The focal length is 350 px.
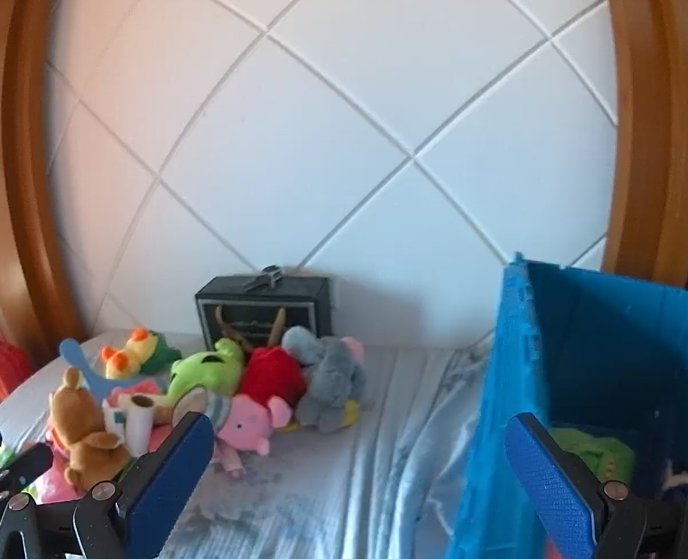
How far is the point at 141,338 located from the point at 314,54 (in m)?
0.697

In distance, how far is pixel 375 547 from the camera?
35.2cm

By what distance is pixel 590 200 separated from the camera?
22.75 inches

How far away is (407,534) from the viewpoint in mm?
361

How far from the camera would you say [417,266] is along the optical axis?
73.8 centimetres

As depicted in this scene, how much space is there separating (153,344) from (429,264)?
2.015ft

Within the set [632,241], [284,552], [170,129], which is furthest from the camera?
[170,129]

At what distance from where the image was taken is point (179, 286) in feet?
2.776

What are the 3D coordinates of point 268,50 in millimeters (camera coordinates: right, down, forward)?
(-164, -490, 628)

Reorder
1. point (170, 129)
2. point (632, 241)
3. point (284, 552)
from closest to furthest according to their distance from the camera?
point (284, 552), point (632, 241), point (170, 129)

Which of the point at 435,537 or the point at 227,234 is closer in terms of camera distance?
the point at 435,537

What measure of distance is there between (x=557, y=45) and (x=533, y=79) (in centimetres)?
10.3

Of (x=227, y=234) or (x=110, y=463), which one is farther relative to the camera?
(x=227, y=234)

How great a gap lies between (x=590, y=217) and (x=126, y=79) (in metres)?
1.128

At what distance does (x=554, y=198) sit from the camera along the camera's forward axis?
1.981 feet

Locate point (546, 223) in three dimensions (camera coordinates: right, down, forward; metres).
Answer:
(0.405, -0.121, 0.626)

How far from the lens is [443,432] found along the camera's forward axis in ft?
1.740

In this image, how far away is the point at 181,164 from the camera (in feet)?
2.396

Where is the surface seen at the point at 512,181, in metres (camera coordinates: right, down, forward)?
(0.327, -0.199, 0.620)

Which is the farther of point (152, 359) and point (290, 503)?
point (152, 359)

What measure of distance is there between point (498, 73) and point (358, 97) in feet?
0.924

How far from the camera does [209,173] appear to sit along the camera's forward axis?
730mm

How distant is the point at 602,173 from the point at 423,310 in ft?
1.637
